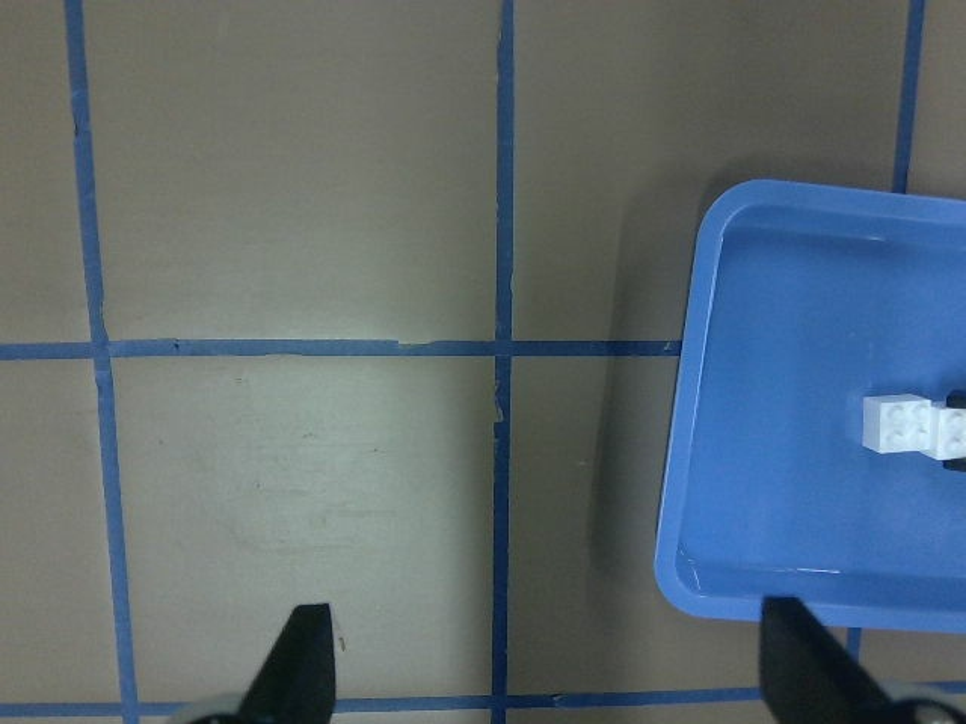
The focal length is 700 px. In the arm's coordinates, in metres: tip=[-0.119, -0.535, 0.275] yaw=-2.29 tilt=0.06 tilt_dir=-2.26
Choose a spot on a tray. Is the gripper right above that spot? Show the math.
Tray: at (785, 377)
Spot straight below the gripper: (485, 408)
Offset right in the picture ≈ 0.189 m
Offset up in the picture ≈ 0.014 m
Picture right, in the arm's axes = (cos(yaw), sin(yaw)) = (cos(-2.29), sin(-2.29)) = (-0.659, -0.752)
Picture up, in the arm's axes = (-sin(yaw), cos(yaw)) = (0.752, -0.659)
Move = offset right × picture right + offset up × picture up = 0.189 × (-0.659, -0.752) + 0.014 × (0.752, -0.659) = (-0.114, -0.151) m
New position = tip + move = (-0.119, -0.535) + (-0.114, -0.151) = (-0.233, -0.686) m
Distance to move = √((-0.114)² + (-0.151)²) = 0.189 m
Lined up (within 0.02 m)? 0.189 ≥ 0.02, so no
